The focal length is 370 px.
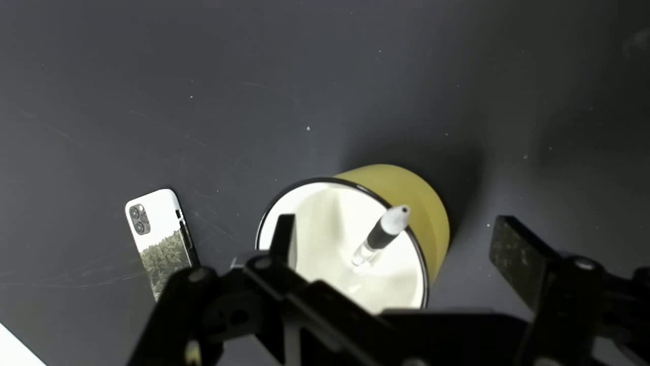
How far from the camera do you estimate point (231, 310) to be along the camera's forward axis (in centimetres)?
11.1

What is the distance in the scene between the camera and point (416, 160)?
248 millimetres

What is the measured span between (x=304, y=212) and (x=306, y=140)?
3.97 inches

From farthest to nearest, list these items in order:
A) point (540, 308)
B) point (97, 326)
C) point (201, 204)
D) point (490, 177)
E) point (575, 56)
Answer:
point (97, 326), point (201, 204), point (490, 177), point (575, 56), point (540, 308)

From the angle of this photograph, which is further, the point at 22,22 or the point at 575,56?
the point at 22,22

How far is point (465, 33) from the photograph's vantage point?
0.22 meters

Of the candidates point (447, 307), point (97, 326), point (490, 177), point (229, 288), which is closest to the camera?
point (229, 288)

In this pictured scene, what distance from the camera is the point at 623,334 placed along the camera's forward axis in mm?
114

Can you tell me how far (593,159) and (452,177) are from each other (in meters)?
0.07

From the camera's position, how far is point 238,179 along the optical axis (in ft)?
1.06

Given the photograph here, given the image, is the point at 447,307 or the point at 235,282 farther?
the point at 447,307

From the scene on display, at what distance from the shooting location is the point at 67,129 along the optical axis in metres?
0.43

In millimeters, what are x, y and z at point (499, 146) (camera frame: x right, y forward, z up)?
(103, 223, 23)

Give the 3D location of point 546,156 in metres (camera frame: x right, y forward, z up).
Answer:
(0.125, 0.213, 0.016)

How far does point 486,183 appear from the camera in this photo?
0.756ft

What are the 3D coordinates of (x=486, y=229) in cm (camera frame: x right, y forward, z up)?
(10.1, 23.6, -2.8)

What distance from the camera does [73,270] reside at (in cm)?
49.2

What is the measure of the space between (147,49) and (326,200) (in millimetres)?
260

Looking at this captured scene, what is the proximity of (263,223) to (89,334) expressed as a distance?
1.497 feet

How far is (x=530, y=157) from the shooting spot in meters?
0.22

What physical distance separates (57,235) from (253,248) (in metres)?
0.33

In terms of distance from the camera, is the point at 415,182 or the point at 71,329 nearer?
the point at 415,182

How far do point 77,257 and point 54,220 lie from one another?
6.1 centimetres
